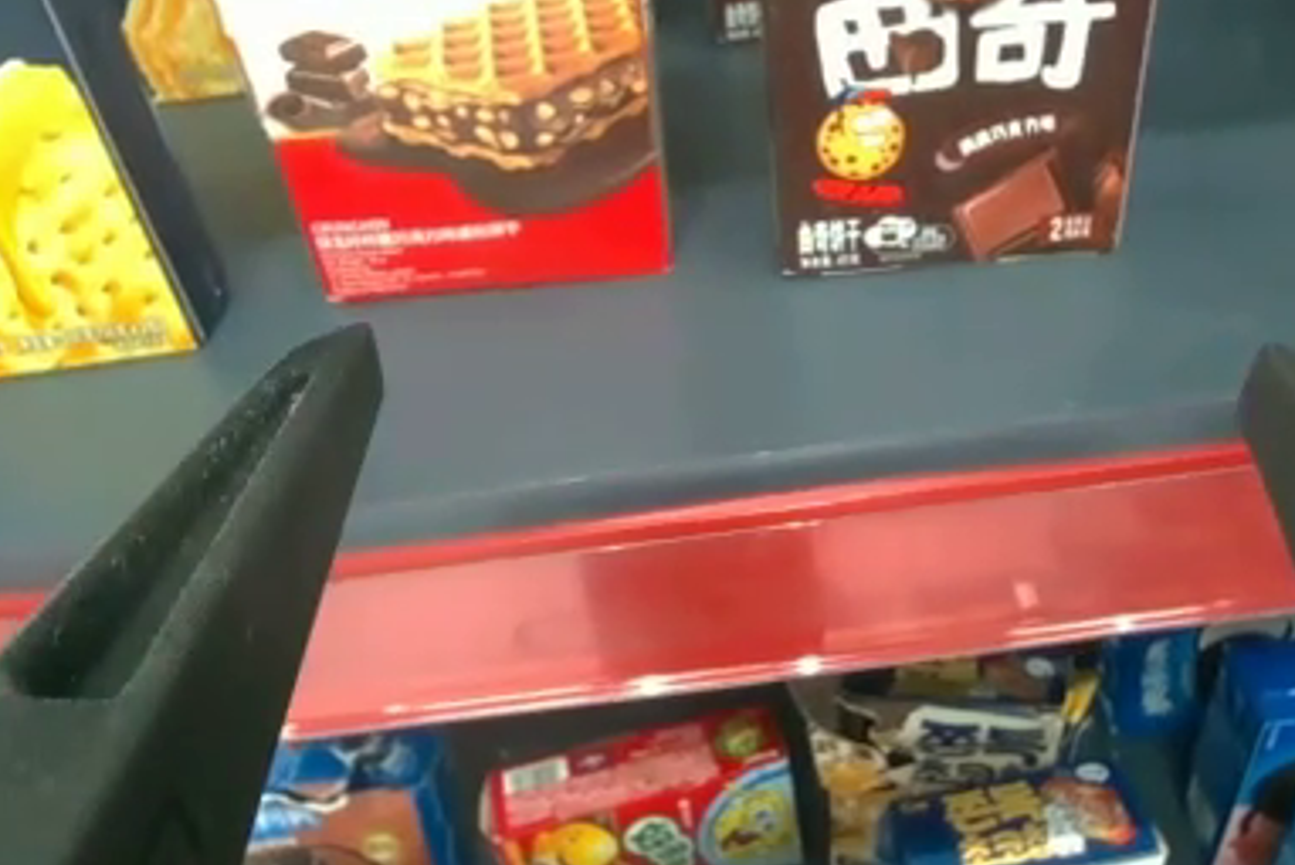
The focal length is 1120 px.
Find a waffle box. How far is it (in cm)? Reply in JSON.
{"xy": [452, 35], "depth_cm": 26.2}
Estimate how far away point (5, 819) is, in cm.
6.8
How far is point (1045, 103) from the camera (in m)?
0.272
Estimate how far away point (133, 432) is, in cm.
27.7
